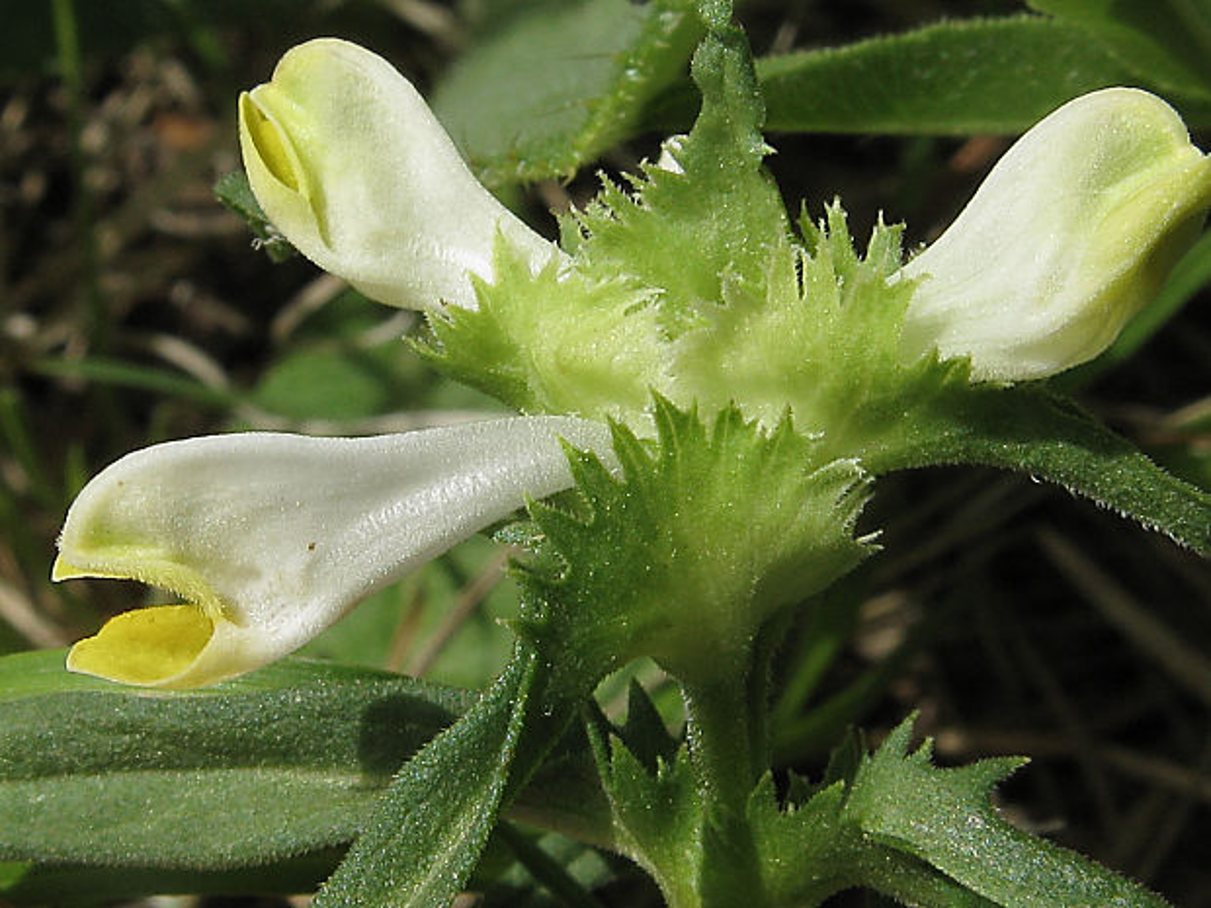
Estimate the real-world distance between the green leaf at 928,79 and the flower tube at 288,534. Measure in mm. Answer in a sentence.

The estimated distance from the flower tube at 288,534 to the green leaf at 928,79 is 32 millimetres.

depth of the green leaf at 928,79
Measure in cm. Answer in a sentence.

The depth of the green leaf at 928,79 is 7.1 centimetres.

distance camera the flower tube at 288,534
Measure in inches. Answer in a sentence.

In this image, the depth of the flower tube at 288,534 is roughly 1.9 inches.

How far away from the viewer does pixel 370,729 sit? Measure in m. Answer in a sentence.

The estimated depth of pixel 370,729 from the camera is 0.056 metres.

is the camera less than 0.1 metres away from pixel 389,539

yes

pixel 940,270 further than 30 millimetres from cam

yes

